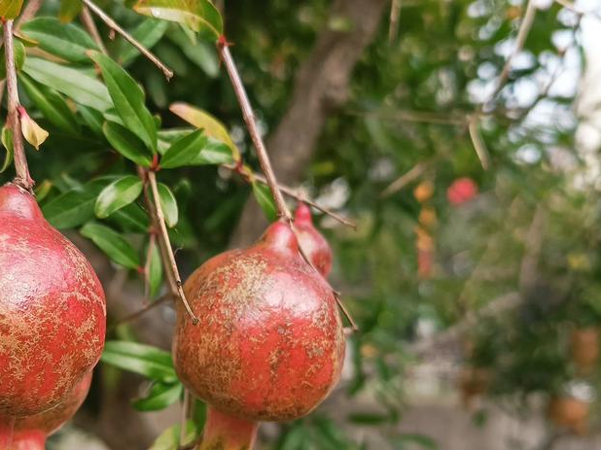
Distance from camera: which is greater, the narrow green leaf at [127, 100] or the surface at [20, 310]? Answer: narrow green leaf at [127, 100]
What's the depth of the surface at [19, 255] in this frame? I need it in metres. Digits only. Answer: 0.412
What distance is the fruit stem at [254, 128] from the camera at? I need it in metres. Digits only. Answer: 0.435
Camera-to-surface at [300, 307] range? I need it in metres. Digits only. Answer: 0.455
